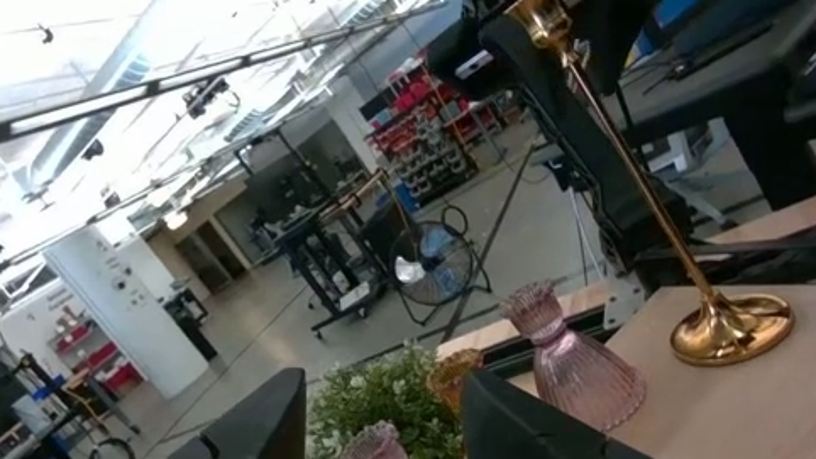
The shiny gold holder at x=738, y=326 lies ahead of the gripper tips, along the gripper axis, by 0.206 m.
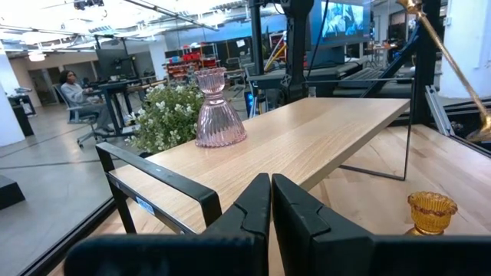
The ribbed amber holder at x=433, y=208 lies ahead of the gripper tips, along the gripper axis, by 0.108 m.
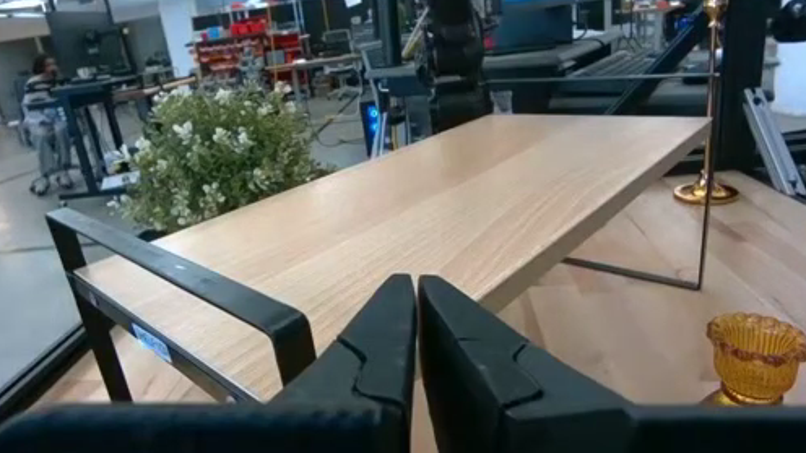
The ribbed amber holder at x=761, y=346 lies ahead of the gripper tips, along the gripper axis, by 0.109 m.
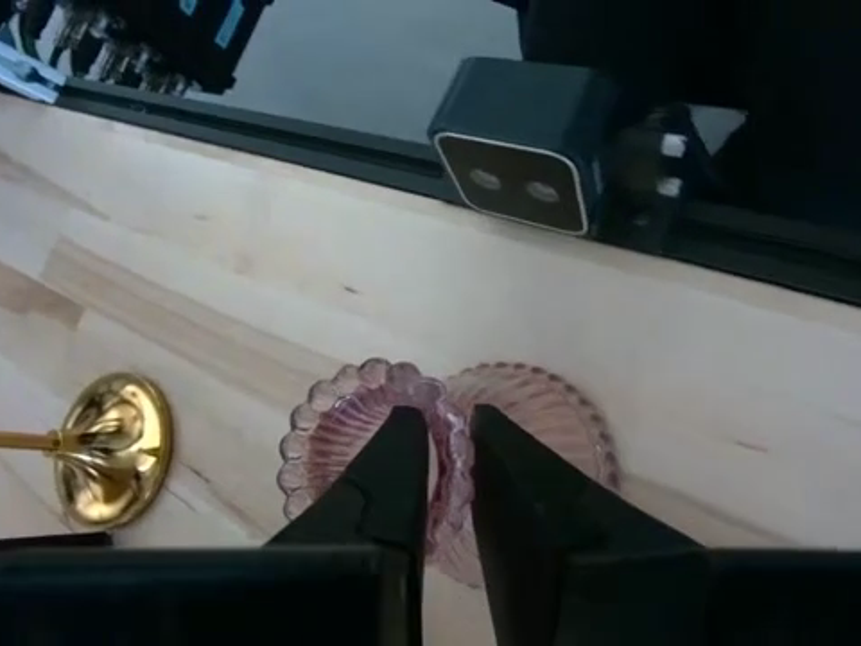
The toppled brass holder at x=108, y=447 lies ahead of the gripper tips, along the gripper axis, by 0.123 m.
